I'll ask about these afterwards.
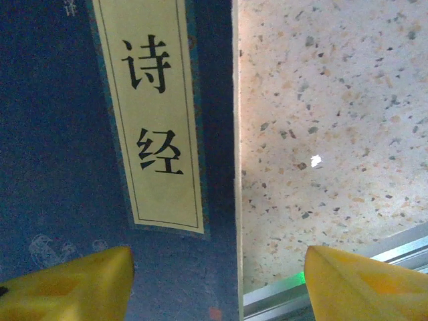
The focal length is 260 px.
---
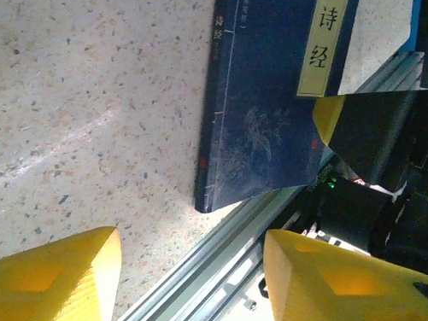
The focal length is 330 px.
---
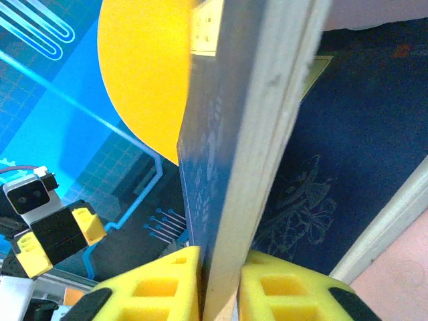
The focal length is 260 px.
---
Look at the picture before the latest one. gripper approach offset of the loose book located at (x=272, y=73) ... 154 mm
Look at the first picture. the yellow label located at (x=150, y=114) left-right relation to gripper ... left
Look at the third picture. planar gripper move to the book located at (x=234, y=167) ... 3 mm right, 44 mm up
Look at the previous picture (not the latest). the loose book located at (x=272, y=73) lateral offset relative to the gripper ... 55 mm right
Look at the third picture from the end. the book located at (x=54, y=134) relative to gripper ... 61 mm left, 39 mm up, 23 mm forward
